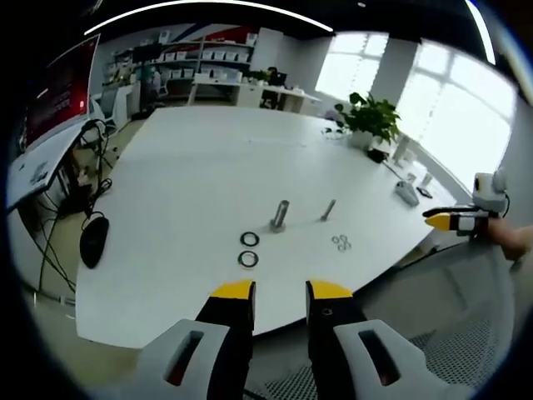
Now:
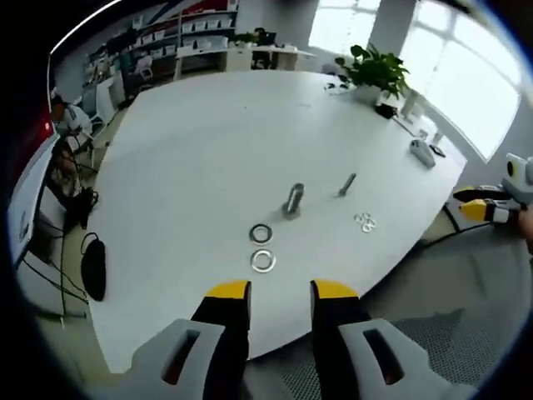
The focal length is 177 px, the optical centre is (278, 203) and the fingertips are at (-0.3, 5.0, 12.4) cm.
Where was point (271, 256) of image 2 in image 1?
[256, 257]
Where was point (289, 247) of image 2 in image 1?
[273, 253]
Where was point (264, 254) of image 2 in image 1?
[251, 255]
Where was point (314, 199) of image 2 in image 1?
[298, 220]
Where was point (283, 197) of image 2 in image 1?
[272, 214]
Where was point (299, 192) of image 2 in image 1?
[285, 208]
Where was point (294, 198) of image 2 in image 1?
[281, 213]
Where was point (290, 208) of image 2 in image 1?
[277, 223]
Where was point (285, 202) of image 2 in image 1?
[273, 218]
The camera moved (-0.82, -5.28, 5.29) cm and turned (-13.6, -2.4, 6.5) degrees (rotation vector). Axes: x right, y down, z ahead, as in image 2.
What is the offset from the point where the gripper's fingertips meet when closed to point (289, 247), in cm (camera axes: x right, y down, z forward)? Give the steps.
Match in image 1: (273, 253)
Lens distortion: small
Corrected for the turn = (273, 253) rotated by (13.6, 2.4, -6.5) degrees = (284, 210)
Disparity in y = 210 - 247 = -37 px
Pixels from centre = 210 - 203 = 7 px
Depth = (focal length * move down - pixels from centre * move ahead) / disparity = (177 * (-5.28) - 7 * 5.29) / (-37) = (-934.56 - 37.03) / (-37) = -971.59 / (-37) = 26.3 cm
Right of the camera ≈ 1.7 cm
Down from the camera ≈ 6.7 cm
Offset = (right, down, depth) - fingertips = (1.7, 6.7, 26.3) - (-0.3, 5.0, 12.4) = (2.0, 1.7, 13.9) cm
If I closed now, would that point be between the fingertips? no
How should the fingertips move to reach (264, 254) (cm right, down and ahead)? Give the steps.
Match in image 1: (251, 255)
Lens distortion: small
Corrected for the turn = (251, 255) rotated by (13.6, 2.4, -6.5) degrees = (263, 214)
Disparity in y = 214 - 254 = -40 px
Pixels from centre = 214 - 203 = 11 px
Depth = (focal length * move down - pixels from centre * move ahead) / disparity = (177 * (-5.28) - 11 * 5.29) / (-40) = (-934.56 - 58.19) / (-40) = -992.75 / (-40) = 24.8 cm
Right of the camera ≈ -1.9 cm
Down from the camera ≈ 7.3 cm
Offset = (right, down, depth) - fingertips = (-1.9, 7.3, 24.8) - (-0.3, 5.0, 12.4) = (-1.6, 2.3, 12.4) cm
If I closed now, would that point be between the fingertips? no
